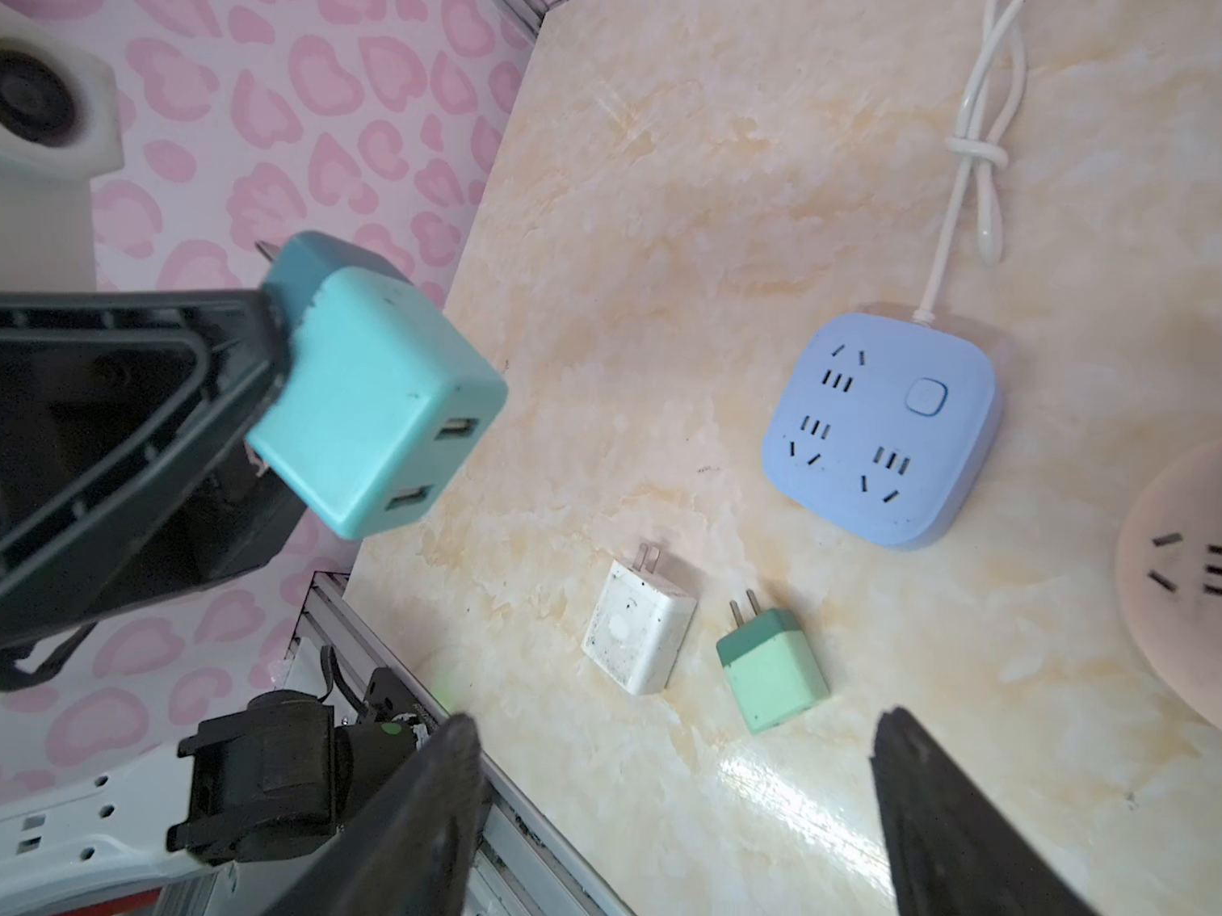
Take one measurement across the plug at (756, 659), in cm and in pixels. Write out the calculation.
Physical span ≈ 4.4 cm
Edges: (725, 673), (805, 639)
Apparent span = √((805 − 725)² + (673 − 639)²) = 87 px
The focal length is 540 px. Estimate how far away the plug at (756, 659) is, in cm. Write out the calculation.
Distance = focal length × physical span ÷ apparent span = 540 × 4.4 ÷ 87 = 27.3 cm
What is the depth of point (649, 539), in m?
0.366
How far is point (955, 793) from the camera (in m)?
0.072
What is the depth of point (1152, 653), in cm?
18.3
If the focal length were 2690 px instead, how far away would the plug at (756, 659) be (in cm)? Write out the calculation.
Distance = focal length × physical span ÷ apparent span = 2690 × 4.4 ÷ 87 = 136.0 cm
